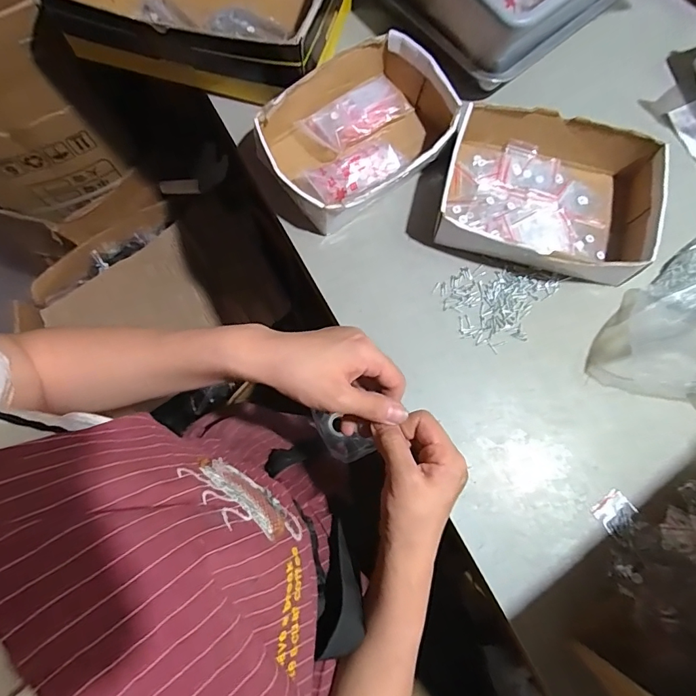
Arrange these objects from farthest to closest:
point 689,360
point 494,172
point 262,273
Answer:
point 262,273, point 494,172, point 689,360

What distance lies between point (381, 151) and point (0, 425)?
1.587 feet

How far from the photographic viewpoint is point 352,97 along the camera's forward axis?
0.58 m

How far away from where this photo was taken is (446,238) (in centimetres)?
55.1

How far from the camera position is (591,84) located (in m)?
0.62

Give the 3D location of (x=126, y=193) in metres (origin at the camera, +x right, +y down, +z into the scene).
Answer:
(-0.484, -0.339, 0.976)

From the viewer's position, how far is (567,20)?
1.936 ft

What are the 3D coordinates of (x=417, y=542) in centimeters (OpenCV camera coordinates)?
(5.4, 15.0, 34.2)

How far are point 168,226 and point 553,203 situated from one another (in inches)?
33.69

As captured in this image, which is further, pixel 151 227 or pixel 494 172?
pixel 151 227

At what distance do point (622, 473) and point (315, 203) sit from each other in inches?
18.01

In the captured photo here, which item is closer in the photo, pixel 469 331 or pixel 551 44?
pixel 469 331

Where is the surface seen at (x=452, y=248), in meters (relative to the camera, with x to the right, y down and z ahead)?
(0.130, -0.124, 0.555)

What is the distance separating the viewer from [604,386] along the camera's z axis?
51.4 centimetres

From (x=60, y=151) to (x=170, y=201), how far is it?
0.24 metres

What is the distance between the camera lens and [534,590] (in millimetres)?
462

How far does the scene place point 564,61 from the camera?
63.4 centimetres

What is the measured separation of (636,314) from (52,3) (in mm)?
810

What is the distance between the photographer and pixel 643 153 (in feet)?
1.78

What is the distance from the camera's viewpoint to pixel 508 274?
1.801 ft

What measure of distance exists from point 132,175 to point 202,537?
3.132ft

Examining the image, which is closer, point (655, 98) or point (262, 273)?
point (655, 98)

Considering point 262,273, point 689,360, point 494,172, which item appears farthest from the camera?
point 262,273
